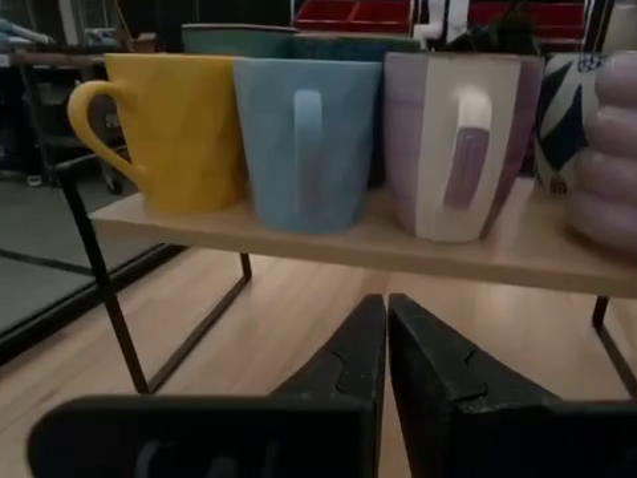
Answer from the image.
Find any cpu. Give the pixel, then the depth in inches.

not found

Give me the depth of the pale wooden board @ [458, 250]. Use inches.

9.4 inches

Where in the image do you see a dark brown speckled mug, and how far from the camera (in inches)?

can't see any dark brown speckled mug

